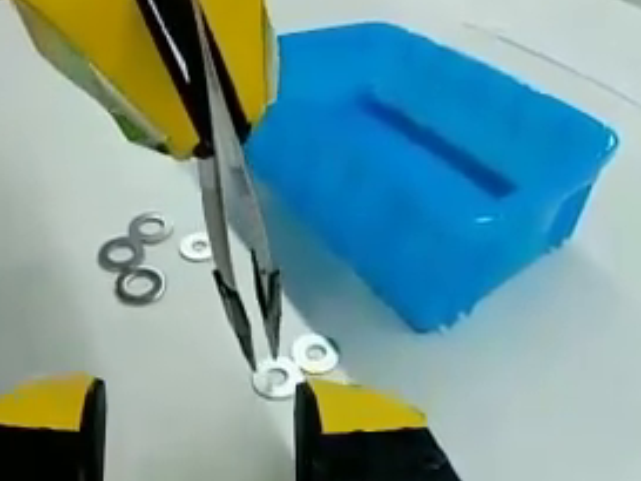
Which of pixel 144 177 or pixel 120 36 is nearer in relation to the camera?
pixel 120 36

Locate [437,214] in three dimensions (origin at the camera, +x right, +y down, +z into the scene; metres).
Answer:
(0.034, -0.006, 0.139)

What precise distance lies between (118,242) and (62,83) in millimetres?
195

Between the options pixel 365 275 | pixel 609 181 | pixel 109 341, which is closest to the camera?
pixel 109 341

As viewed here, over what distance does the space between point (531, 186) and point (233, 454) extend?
12.2 centimetres

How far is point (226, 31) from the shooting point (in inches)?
3.75

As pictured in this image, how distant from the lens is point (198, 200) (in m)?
0.218

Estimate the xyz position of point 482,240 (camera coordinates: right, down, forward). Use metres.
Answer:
(0.046, 0.001, 0.136)

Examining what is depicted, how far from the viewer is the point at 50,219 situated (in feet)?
0.644

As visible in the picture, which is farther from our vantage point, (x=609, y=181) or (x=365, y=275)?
(x=609, y=181)

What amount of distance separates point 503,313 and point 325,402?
4.09 inches

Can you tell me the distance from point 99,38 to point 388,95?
22.8cm

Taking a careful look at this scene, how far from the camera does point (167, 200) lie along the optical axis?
21.6 cm

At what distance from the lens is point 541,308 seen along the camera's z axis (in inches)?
7.21

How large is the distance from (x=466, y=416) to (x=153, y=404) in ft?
0.313

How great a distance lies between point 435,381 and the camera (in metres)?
0.156

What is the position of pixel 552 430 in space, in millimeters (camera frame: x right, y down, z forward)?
(78, 63, 141)

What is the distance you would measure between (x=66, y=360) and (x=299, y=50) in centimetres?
19.4

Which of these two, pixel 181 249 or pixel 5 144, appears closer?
pixel 181 249

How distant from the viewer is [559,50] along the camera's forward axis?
44.0 cm

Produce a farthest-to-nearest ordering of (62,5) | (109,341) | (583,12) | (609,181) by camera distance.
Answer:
(583,12)
(609,181)
(109,341)
(62,5)

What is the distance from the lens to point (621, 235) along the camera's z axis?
0.725 feet

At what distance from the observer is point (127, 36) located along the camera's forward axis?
87 millimetres
